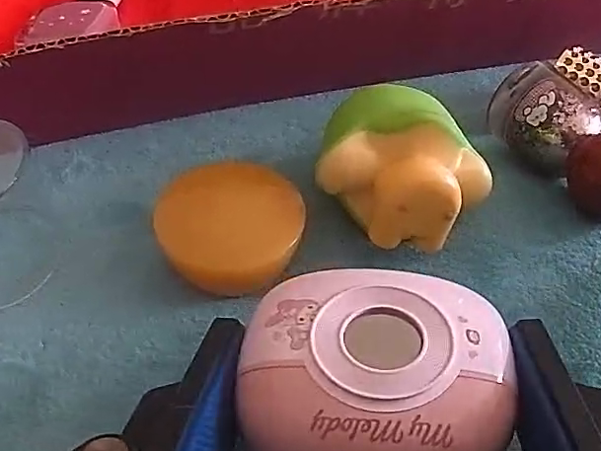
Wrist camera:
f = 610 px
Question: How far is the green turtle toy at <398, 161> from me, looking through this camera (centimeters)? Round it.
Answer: 15 centimeters.

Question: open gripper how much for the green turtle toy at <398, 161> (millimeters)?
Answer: 43 millimeters.

